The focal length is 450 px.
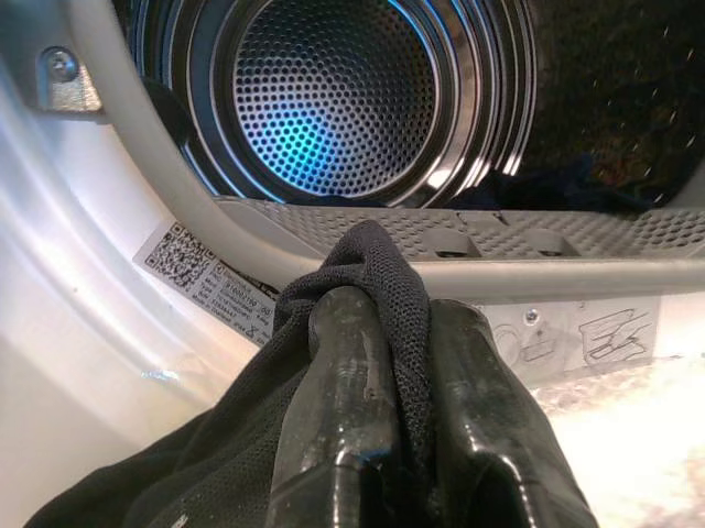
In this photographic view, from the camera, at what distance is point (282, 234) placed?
0.177 m

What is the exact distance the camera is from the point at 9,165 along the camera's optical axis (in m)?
0.156

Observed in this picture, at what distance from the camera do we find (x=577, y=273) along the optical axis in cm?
19.1

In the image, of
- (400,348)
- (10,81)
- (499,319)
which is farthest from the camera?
(499,319)

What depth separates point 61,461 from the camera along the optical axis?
162 millimetres

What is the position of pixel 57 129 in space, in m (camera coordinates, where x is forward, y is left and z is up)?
(0.165, 0.111, 0.051)

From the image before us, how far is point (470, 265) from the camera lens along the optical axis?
17.9cm

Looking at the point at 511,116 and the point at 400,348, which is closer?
the point at 400,348

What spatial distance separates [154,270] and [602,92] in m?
0.568

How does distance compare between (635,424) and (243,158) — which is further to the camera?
(243,158)

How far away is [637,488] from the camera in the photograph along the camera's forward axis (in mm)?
210

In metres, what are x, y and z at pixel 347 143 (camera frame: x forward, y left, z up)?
(0.742, 0.013, 0.201)

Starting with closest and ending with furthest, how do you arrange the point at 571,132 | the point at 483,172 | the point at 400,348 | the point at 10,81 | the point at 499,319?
the point at 400,348, the point at 10,81, the point at 499,319, the point at 571,132, the point at 483,172

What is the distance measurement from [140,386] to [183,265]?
0.164 feet

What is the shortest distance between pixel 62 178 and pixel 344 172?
0.598 m

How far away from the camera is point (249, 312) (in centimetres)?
19.0

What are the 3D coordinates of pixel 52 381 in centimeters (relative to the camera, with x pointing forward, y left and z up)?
(15.9, 10.9, -4.2)

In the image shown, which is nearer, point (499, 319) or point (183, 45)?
point (499, 319)

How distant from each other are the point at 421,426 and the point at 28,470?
0.169 meters

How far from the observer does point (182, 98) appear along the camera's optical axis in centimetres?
65.3

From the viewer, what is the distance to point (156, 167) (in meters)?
0.168

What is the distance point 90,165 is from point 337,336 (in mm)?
150

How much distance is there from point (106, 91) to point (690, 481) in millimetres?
315
